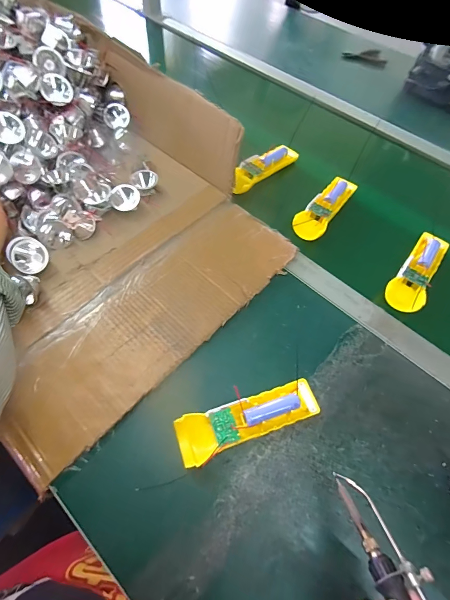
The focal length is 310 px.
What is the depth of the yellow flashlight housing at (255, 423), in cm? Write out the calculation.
Endpoints: (178, 446), (310, 388)
True size ≈ 16.2 cm
Apparent size = sqrt((310 - 178)^2 + (446 - 388)^2) = 144 px
Depth = focal length * true size / apparent size = 310 * 16.2 / 144 = 34.9 cm
